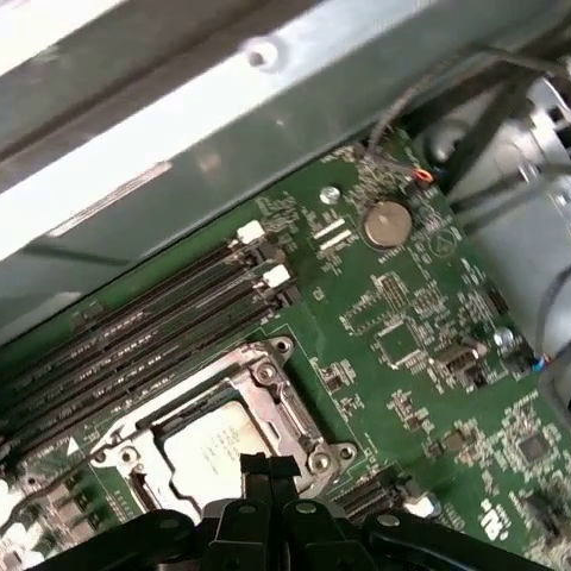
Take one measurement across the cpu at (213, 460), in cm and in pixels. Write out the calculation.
True size ~ 4.3 cm
Edge pixels: (174, 485), (259, 432)
Apparent size = sqrt((259 - 174)**2 + (485 - 432)**2) = 100 px
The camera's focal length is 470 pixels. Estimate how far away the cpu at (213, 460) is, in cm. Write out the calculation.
Depth = focal length * true size / apparent size = 470 * 4.3 / 100 = 20.2 cm
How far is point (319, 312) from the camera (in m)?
0.208
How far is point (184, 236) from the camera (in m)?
0.203
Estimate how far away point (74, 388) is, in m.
0.205
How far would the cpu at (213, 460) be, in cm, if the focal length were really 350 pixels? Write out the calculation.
Depth = focal length * true size / apparent size = 350 * 4.3 / 100 = 15.1 cm
